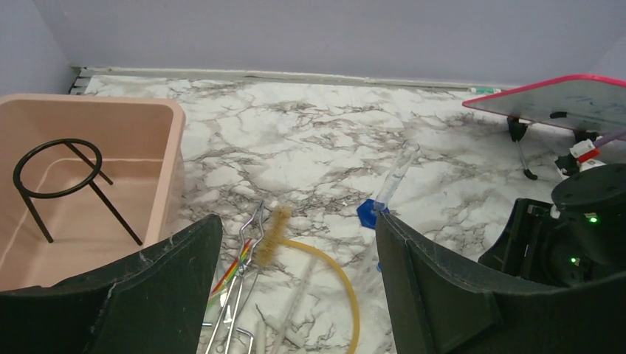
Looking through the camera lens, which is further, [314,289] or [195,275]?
[314,289]

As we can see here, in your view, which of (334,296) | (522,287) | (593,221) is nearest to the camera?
(522,287)

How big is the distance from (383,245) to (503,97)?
1.693 feet

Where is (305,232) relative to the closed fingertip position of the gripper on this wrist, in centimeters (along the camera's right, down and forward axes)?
(-0.9, 5.8, 32.8)

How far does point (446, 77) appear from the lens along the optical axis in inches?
30.04

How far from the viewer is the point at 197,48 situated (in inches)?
25.25

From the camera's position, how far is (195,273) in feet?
0.368

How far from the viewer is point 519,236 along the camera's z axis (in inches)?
13.70

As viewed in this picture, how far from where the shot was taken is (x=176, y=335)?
0.098m

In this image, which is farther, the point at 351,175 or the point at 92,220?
the point at 351,175

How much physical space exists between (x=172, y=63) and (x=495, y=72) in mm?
741

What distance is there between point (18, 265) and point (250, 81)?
47.7 centimetres

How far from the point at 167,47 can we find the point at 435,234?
613 mm

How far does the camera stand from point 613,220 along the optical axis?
0.745 ft

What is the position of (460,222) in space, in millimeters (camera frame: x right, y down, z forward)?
(238, 68, 525)

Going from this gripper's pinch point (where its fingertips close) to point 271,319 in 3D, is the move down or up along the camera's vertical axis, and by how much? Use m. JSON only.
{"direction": "down", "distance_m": 0.151}

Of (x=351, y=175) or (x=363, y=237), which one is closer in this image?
(x=363, y=237)

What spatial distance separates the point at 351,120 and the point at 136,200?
1.319 feet

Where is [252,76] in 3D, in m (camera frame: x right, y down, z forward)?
(-0.135, -0.224, 0.682)

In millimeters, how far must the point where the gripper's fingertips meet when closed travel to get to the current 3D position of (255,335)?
299

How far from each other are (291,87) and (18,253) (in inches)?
20.07

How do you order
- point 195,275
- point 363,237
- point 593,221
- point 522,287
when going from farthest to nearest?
point 363,237
point 593,221
point 195,275
point 522,287

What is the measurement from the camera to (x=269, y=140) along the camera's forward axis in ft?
1.893

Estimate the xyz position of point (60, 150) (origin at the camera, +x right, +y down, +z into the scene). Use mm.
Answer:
(-346, -42, 427)

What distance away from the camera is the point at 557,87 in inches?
16.59

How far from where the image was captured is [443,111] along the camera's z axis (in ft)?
2.266

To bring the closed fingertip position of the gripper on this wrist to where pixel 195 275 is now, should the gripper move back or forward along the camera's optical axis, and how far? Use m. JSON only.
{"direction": "back", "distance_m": 0.036}
